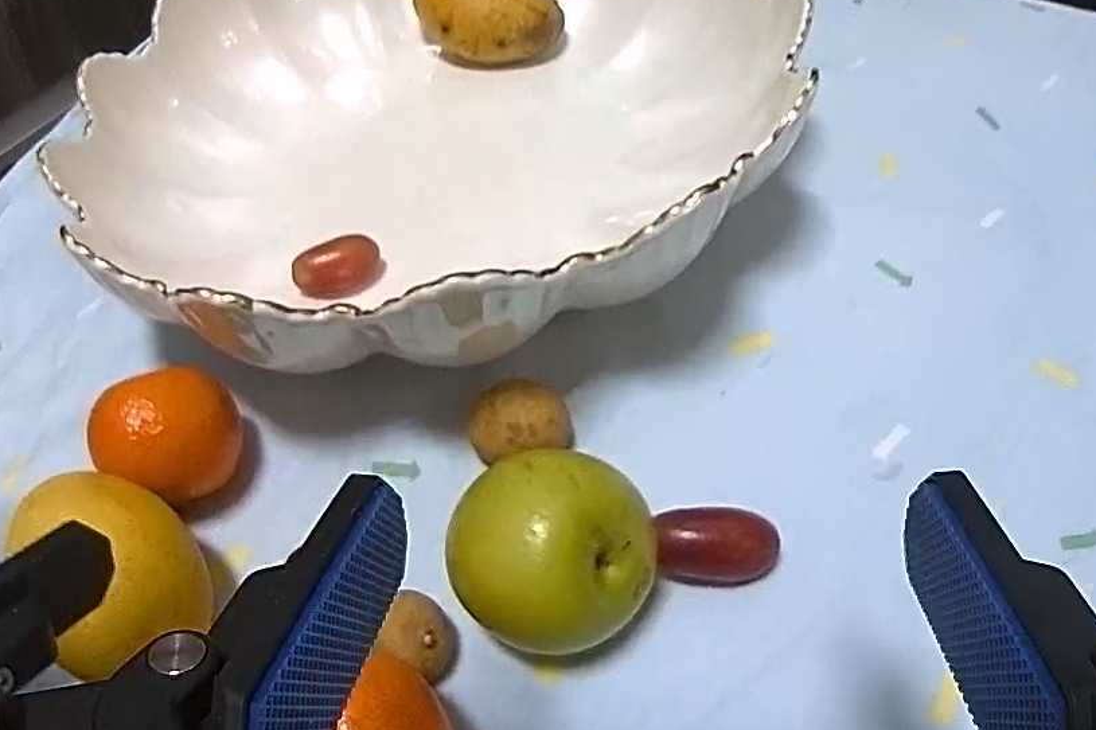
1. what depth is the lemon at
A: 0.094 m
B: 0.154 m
B: 0.154 m
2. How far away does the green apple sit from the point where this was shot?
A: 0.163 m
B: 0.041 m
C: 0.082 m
A: 0.163 m
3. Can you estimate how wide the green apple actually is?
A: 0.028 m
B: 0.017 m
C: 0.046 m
C: 0.046 m
